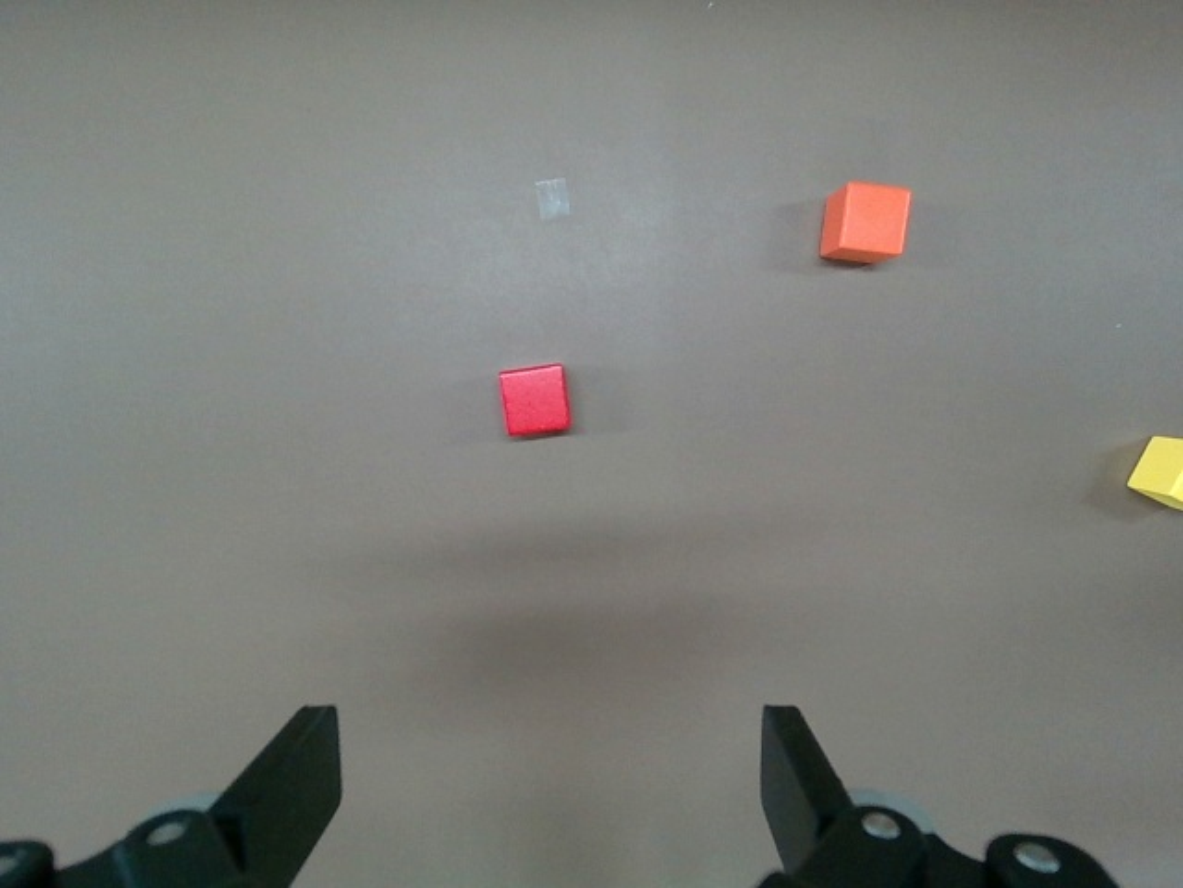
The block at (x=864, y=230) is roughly 6 cm across.
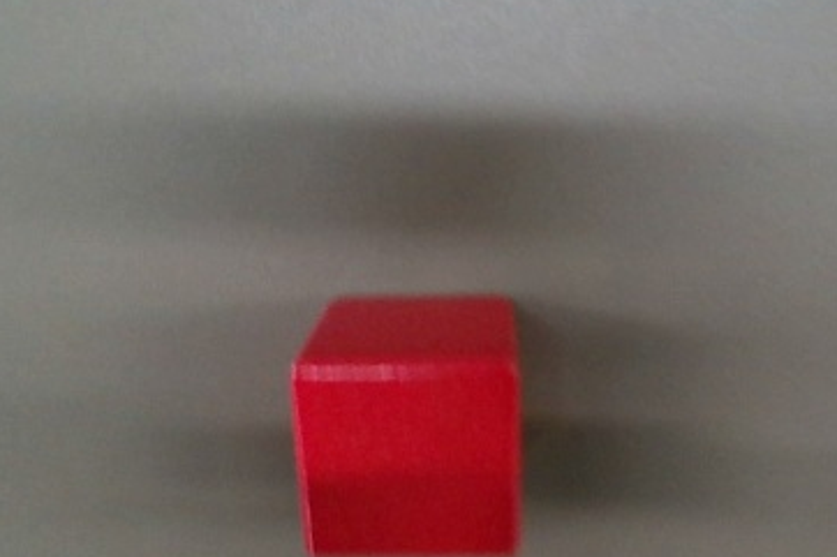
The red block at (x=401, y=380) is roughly 5 cm across.
